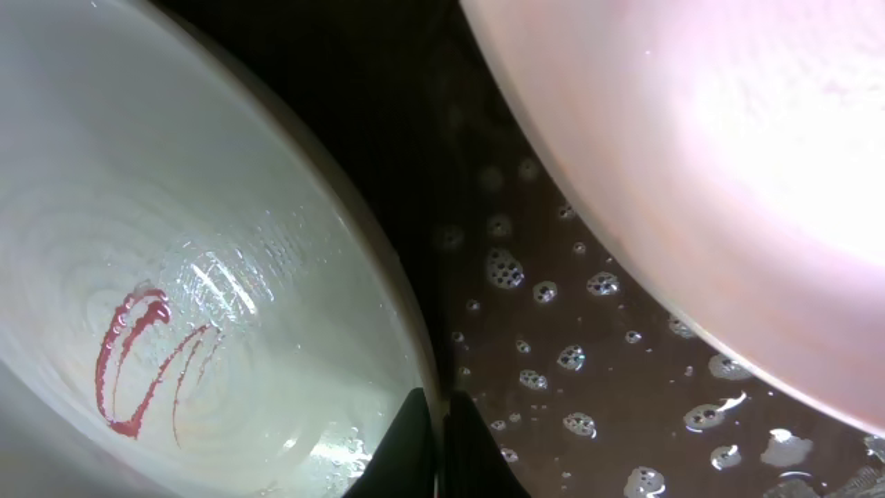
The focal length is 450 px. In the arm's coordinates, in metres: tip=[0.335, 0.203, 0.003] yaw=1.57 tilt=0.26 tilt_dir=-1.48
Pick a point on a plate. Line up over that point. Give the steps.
Plate: at (208, 263)
Spot straight below the gripper: (446, 386)
Gap right in the image ≈ -0.057 m
Gap up in the image ≈ 0.024 m
Image right, in the arm's axes = (cos(yaw), sin(yaw)) = (cos(1.57), sin(1.57)) = (0.001, 1.000)
Image up, in the arm's axes = (-sin(yaw), cos(yaw)) = (-1.000, 0.001)
Move = gap right × image right + gap up × image up = -0.057 × (0.001, 1.000) + 0.024 × (-1.000, 0.001) = (-0.024, -0.057) m
Target = tip + move = (0.335, 0.203) + (-0.024, -0.057) = (0.311, 0.146) m
Distance to move = √((-0.024)² + (-0.057)²) = 0.062 m
Lined up to begin with (within 0.02 m)? 0.062 ≥ 0.02, so no
